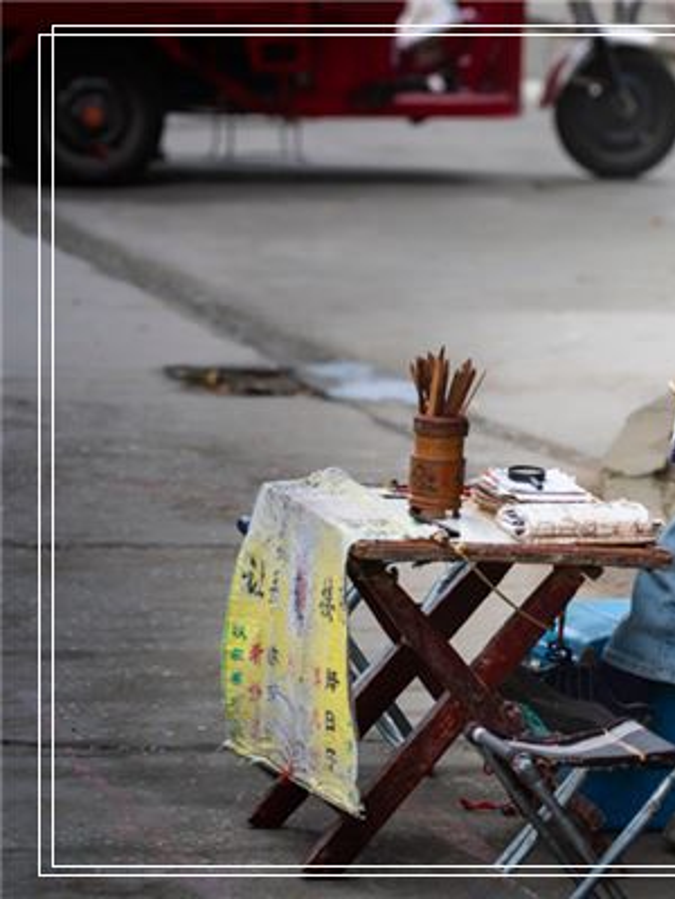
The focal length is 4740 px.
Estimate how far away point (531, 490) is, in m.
8.57
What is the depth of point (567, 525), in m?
8.27
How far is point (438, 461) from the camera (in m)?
8.35
